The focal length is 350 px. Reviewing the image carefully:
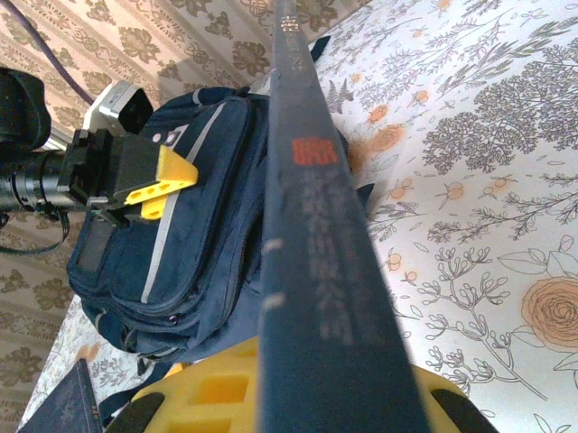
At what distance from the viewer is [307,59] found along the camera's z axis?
11.4cm

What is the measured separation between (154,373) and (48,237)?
1.755 ft

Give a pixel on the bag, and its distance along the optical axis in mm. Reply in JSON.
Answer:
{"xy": [199, 234], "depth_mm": 309}

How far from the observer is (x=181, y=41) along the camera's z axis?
0.60m

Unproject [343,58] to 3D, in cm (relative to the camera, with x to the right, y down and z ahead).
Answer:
(6.7, -20.5, 45.6)

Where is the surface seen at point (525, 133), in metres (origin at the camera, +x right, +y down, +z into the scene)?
(0.166, -0.059, 0.248)

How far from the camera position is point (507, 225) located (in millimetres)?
227

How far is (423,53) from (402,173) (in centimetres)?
14.8

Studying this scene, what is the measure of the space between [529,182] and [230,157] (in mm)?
233

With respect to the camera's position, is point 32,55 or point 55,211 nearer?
point 55,211

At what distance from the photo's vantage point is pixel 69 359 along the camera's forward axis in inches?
22.20

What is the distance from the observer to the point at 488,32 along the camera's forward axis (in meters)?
0.32

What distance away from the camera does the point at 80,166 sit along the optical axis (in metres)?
0.28

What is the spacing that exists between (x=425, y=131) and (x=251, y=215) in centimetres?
17.0

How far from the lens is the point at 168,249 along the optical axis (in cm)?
32.9

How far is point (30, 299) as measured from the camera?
0.69 meters

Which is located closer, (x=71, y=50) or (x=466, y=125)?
(x=466, y=125)

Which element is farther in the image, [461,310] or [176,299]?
[176,299]
